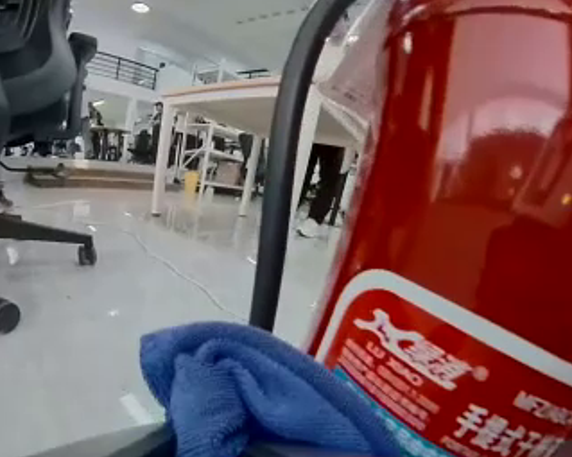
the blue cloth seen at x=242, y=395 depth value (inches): 3
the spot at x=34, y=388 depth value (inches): 9
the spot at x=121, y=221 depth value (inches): 48
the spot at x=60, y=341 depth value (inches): 13
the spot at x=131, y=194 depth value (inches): 94
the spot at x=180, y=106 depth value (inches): 59
